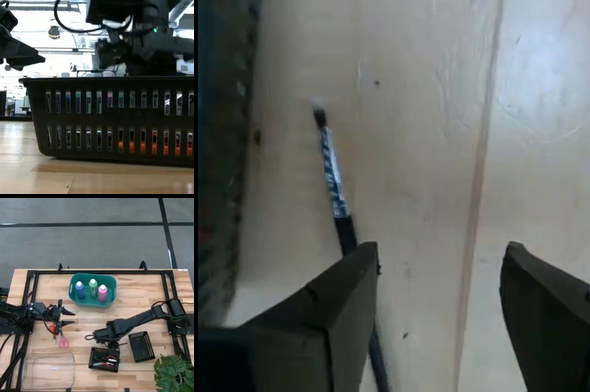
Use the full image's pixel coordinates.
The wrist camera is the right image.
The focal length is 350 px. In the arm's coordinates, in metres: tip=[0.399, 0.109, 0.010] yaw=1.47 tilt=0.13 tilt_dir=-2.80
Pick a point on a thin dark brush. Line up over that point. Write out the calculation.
Thin dark brush: at (335, 189)
Going straight down, the gripper lands at: (435, 236)
Error right in the picture ≈ -0.036 m
Error up in the picture ≈ 0.017 m
Picture right, in the arm's axes = (cos(yaw), sin(yaw)) = (cos(1.47), sin(1.47)) = (0.101, 0.995)
Picture up, in the arm's axes = (-sin(yaw), cos(yaw)) = (-0.995, 0.101)
Move = error right × picture right + error up × picture up = -0.036 × (0.101, 0.995) + 0.017 × (-0.995, 0.101) = (-0.021, -0.034) m
New position = tip + move = (0.399, 0.109) + (-0.021, -0.034) = (0.378, 0.075) m
Distance to move = √((-0.021)² + (-0.034)²) = 0.040 m
Lined up already (within 0.02 m)? 0.040 ≥ 0.02, so no
